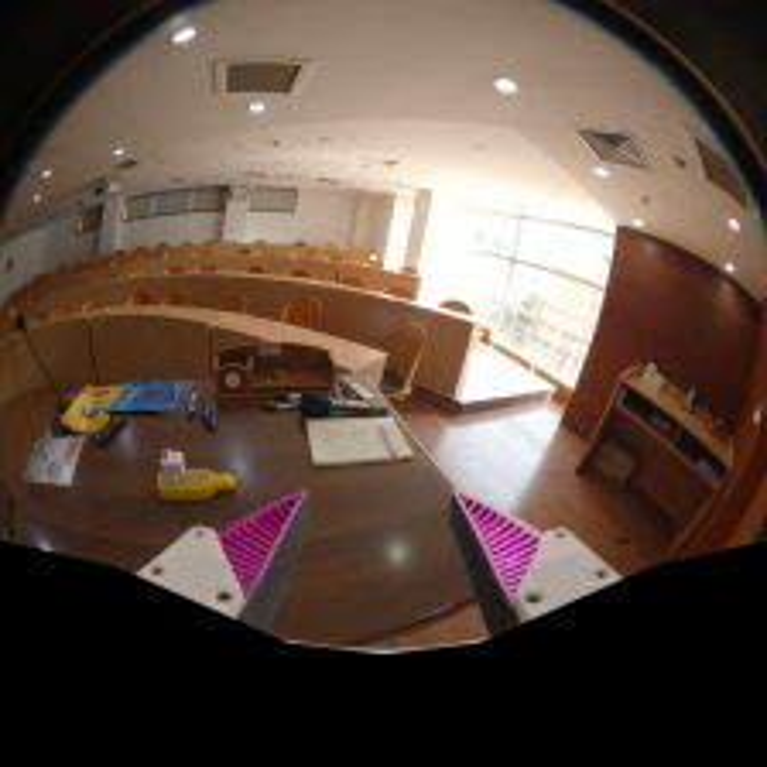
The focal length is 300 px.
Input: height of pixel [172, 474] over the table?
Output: 2.4 in.
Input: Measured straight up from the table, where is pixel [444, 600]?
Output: 0.0 in.
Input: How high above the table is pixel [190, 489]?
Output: 1.2 in.
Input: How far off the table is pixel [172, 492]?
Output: 0.9 in.
